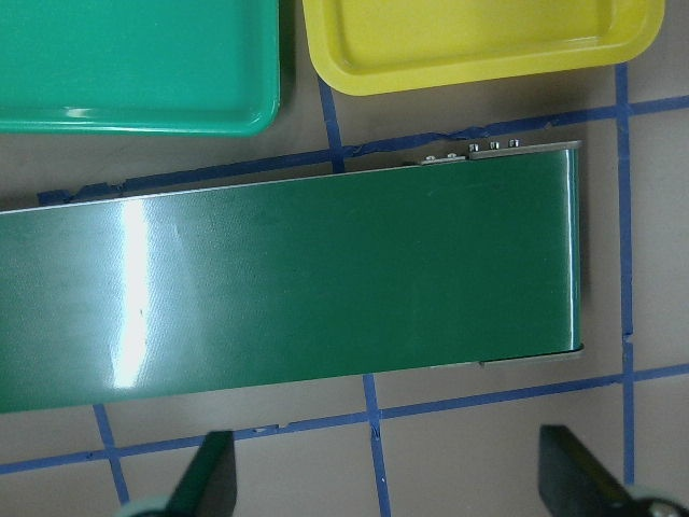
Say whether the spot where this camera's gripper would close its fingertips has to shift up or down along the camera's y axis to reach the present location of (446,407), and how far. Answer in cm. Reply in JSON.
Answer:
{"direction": "down", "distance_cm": 8.0}

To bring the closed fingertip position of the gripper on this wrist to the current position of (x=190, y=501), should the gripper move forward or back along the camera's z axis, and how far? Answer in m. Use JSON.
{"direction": "back", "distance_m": 0.050}

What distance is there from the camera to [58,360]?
369 mm

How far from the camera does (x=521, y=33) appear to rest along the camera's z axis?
1.280 ft

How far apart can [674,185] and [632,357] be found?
0.514 feet

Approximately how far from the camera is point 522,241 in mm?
356

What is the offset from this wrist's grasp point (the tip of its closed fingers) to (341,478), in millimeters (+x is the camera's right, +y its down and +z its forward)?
(-16, 152, 317)

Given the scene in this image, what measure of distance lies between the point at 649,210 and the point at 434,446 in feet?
0.932

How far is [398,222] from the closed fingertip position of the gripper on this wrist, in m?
0.210

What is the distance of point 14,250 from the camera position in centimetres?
35.1

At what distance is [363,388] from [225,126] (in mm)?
255

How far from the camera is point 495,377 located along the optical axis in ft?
1.502

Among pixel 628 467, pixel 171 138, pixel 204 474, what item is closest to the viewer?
pixel 204 474

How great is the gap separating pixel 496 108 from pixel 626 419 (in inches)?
12.42

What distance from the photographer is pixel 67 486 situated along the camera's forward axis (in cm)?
47.2

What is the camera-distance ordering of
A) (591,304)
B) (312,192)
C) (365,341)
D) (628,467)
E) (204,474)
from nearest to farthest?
1. (204,474)
2. (312,192)
3. (365,341)
4. (591,304)
5. (628,467)

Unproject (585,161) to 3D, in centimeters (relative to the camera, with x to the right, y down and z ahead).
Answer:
(19.8, -8.1, 41.6)

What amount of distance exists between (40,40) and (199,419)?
34.1cm

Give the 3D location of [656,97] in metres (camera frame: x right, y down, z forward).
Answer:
(0.252, -0.131, 0.406)

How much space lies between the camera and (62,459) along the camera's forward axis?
46.6cm

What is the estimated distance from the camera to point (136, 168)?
1.339 ft

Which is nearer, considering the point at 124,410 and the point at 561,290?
the point at 561,290

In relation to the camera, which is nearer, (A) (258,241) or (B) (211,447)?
(B) (211,447)

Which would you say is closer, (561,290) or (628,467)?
(561,290)

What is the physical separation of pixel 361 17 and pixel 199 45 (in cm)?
12.7

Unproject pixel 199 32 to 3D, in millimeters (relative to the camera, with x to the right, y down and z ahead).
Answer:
(-113, -174, 385)

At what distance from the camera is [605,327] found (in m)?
0.450
